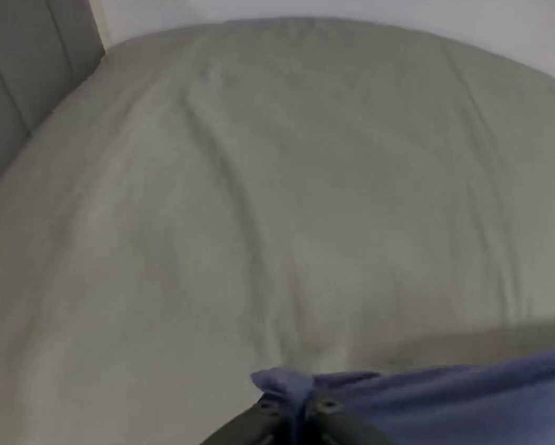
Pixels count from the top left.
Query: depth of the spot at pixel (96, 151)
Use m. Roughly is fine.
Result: That's 0.30 m.
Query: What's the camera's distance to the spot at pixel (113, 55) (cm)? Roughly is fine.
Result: About 53 cm.
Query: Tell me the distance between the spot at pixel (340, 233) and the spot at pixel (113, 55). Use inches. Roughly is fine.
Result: About 25 in apart.
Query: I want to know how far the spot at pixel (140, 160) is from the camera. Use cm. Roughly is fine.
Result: Its depth is about 28 cm.
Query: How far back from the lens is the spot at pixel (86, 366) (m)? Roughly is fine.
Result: The spot at pixel (86, 366) sits about 0.16 m away.
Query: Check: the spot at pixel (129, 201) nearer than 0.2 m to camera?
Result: No.
